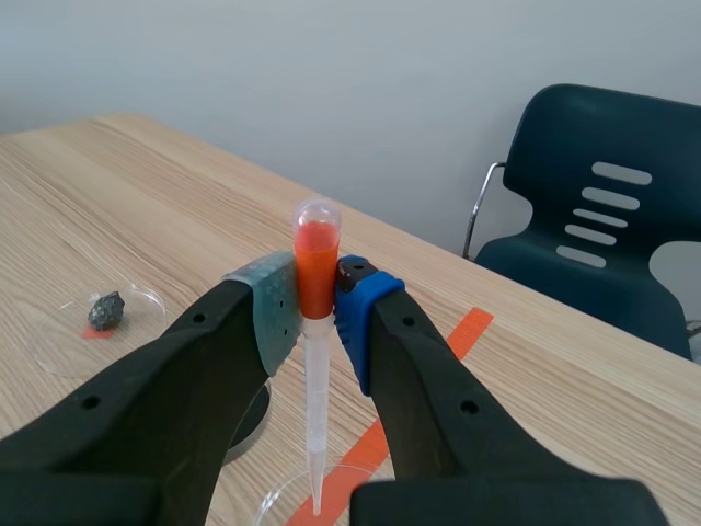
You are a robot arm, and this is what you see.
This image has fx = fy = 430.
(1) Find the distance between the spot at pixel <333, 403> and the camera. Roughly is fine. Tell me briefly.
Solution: The camera sees the spot at pixel <333, 403> at a depth of 29 cm.
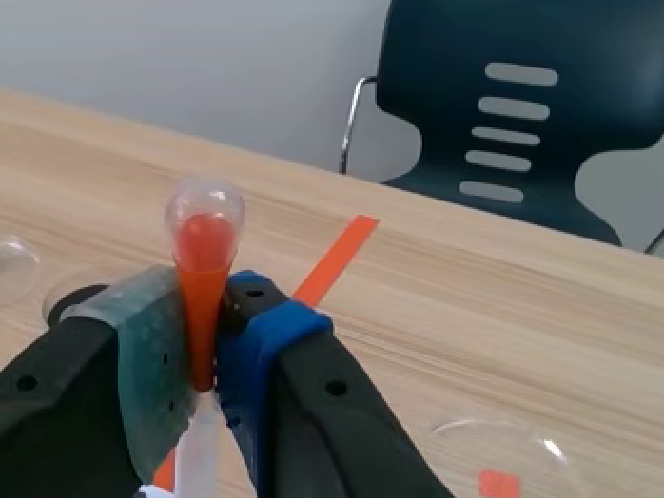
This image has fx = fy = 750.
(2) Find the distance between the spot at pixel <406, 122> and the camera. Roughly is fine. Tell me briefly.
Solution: The camera sees the spot at pixel <406, 122> at a depth of 133 cm.
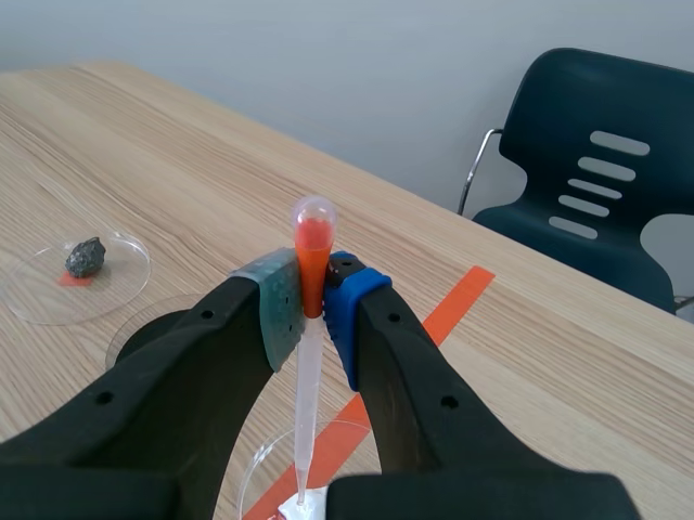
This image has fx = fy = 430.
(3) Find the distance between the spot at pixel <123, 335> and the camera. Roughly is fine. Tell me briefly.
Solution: The camera sees the spot at pixel <123, 335> at a depth of 27 cm.
